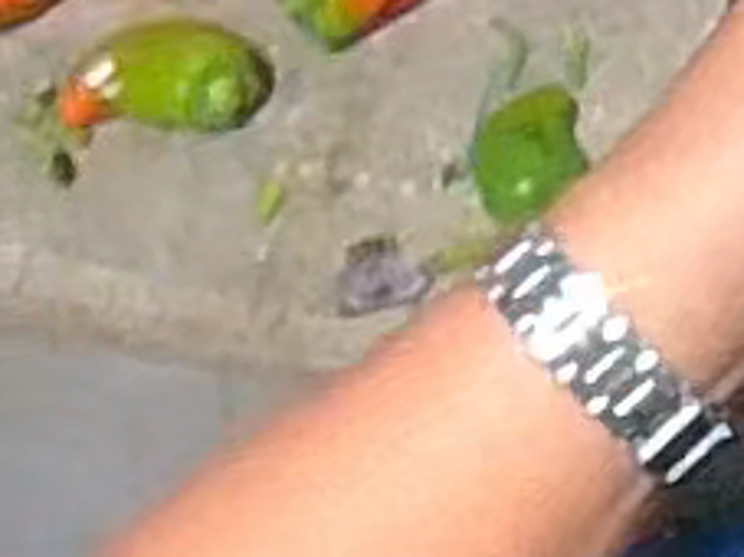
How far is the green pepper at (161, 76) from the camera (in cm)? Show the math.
Endpoints: (52, 91), (271, 95)
Physical size ≈ 7.4 cm
Apparent size = √((271 − 52)² + (95 − 91)²) = 219 px
Focal length ≈ 1920 px
Depth = focal length × physical size ÷ apparent size = 1920 × 7.4 ÷ 219 = 64.9 cm
